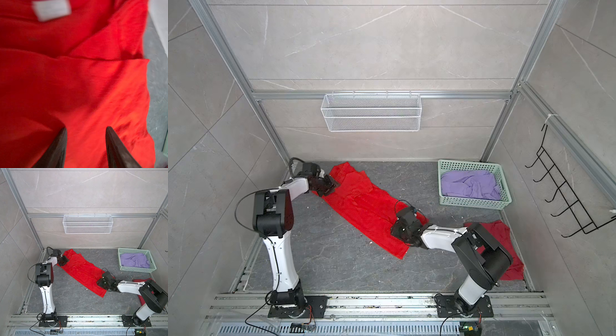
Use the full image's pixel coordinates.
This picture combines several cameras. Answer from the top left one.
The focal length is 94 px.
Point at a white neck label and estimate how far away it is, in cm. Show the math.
Position in the image: (52, 9)
Opposite edges: (34, 11), (71, 8)
Size in pixels = sqrt((71 - 34)^2 + (11 - 8)^2) = 37 px
True size ≈ 3.0 cm
Depth = focal length * true size / size in pixels = 94 * 3.0 / 37 = 7.6 cm
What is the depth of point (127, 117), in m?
0.158
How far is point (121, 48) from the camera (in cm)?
12.4
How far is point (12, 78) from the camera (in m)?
0.068
